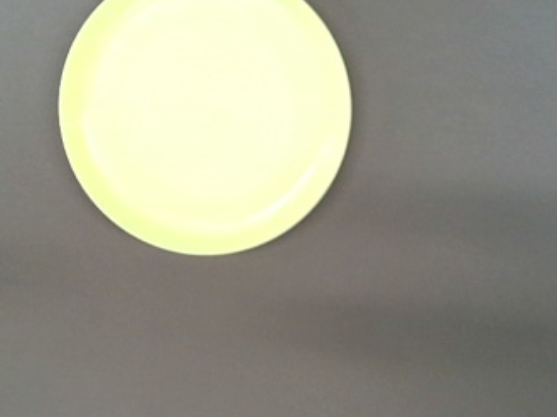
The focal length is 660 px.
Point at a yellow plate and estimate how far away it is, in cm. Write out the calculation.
Pixel: (206, 110)
Edge pixels: (58, 108), (351, 108)
Size in the image = 351 - 58 = 293 px
True size ≈ 19.0 cm
Distance = focal length * true size / size in the image = 660 * 19.0 / 293 = 42.8 cm
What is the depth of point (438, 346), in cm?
45.5
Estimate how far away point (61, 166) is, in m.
0.448
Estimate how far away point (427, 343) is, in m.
0.456
